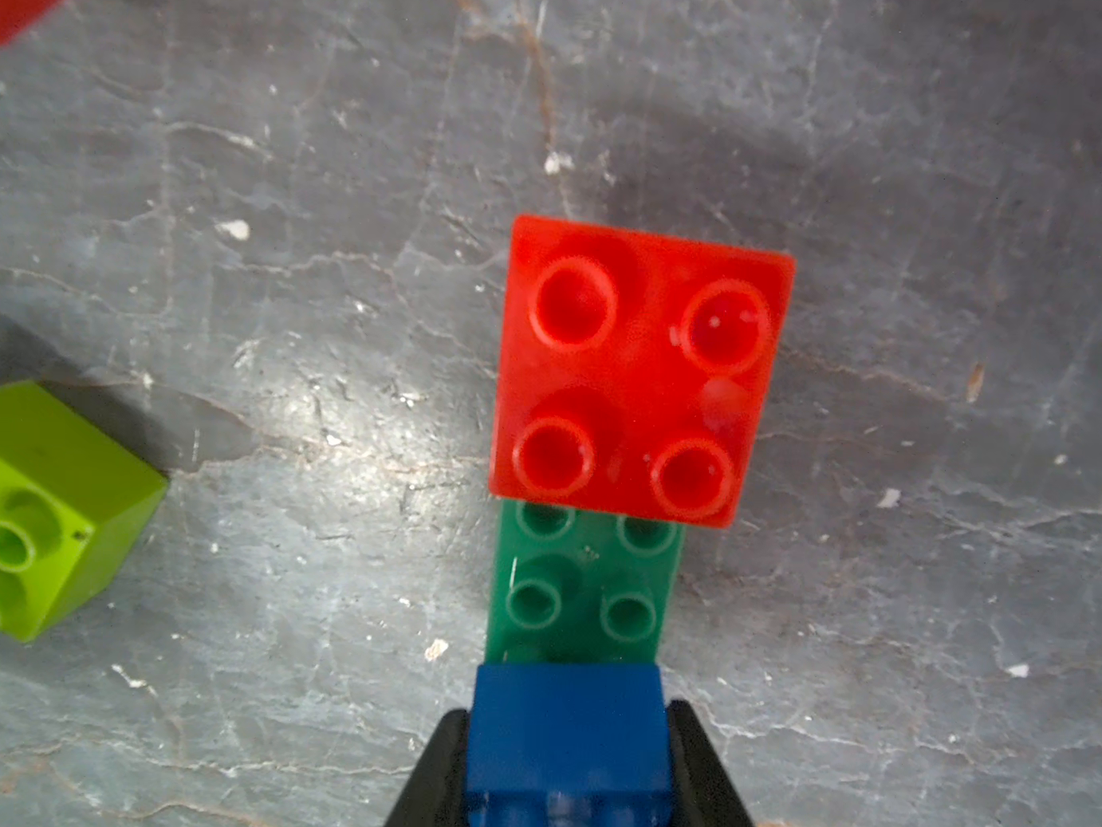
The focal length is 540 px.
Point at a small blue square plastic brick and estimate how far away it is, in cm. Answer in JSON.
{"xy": [567, 746], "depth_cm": 8.5}
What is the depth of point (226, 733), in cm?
13.2
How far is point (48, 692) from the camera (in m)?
0.130
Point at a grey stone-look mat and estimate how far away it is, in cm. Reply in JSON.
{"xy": [1051, 234], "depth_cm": 9.2}
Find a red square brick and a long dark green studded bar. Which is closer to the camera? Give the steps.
Red square brick: pixel (636, 364), depth: about 6.9 cm
Long dark green studded bar: pixel (585, 588), depth: about 9.4 cm
Comparison: 6.9 < 9.4
Closer: red square brick
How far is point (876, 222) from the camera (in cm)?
9.3
